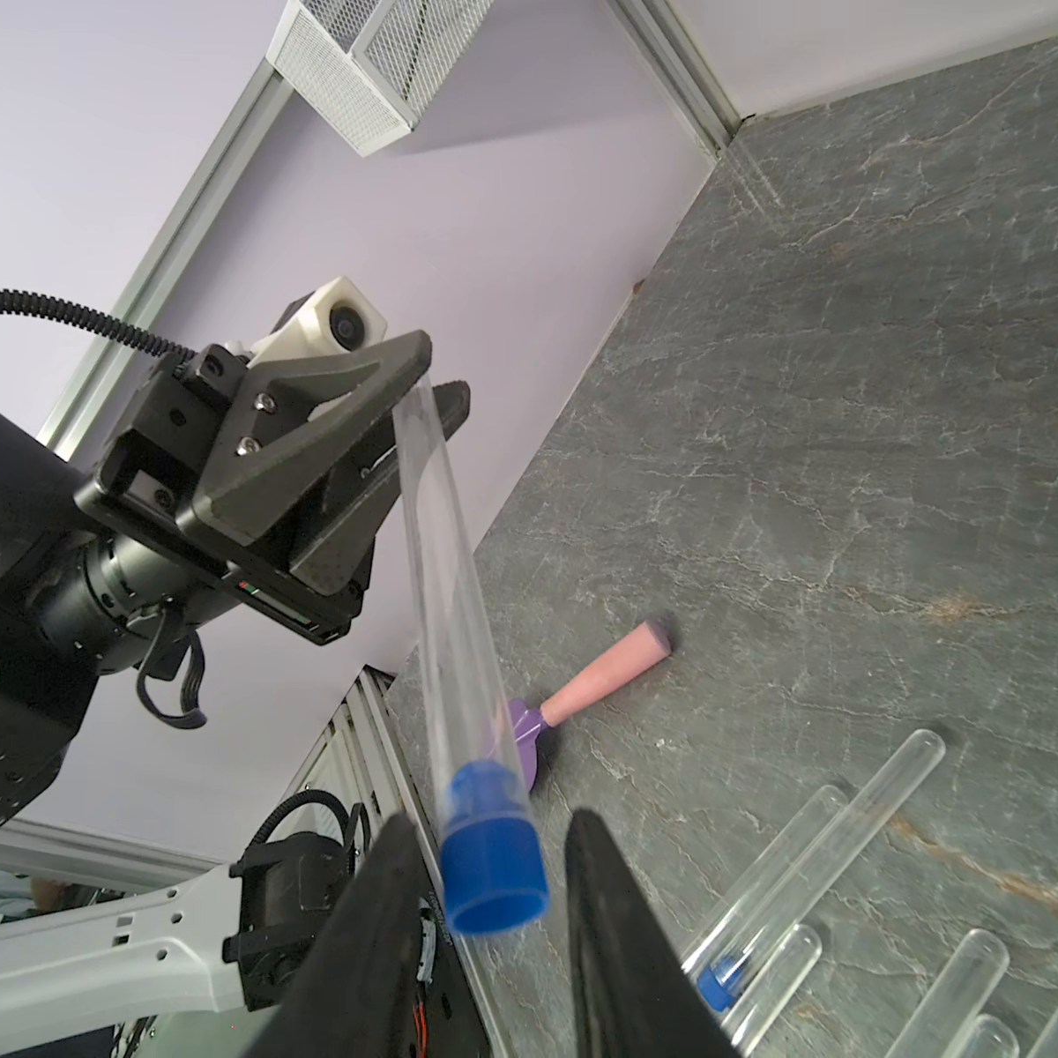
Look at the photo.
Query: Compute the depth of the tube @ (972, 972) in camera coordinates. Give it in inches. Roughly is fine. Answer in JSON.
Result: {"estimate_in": 9}
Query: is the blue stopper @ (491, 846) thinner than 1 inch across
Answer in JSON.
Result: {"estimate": true}
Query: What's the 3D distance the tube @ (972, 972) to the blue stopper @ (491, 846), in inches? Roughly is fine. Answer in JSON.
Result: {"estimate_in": 10}
